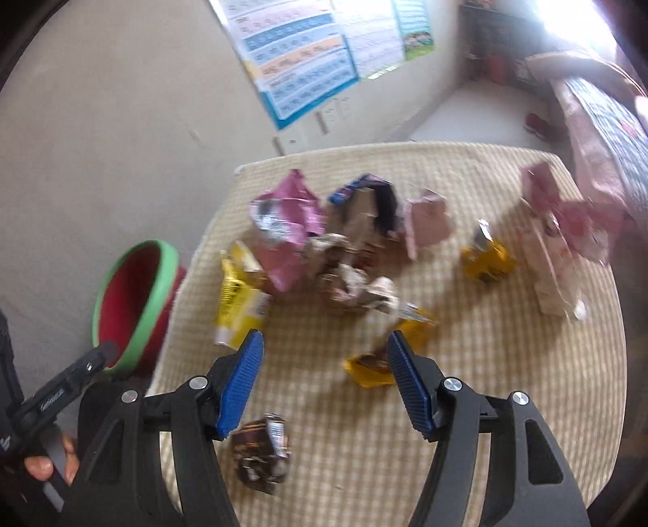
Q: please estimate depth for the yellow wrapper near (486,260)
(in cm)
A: Estimated at 15.8 centimetres.
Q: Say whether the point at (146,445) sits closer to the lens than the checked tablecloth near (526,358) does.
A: yes
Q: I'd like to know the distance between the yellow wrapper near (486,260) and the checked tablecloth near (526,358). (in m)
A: Approximately 0.092 metres.
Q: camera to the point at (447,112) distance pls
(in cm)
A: Looks like 110.7 centimetres.
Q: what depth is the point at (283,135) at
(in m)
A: About 0.607 metres from the camera.
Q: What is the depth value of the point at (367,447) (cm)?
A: 15.5 centimetres from the camera.
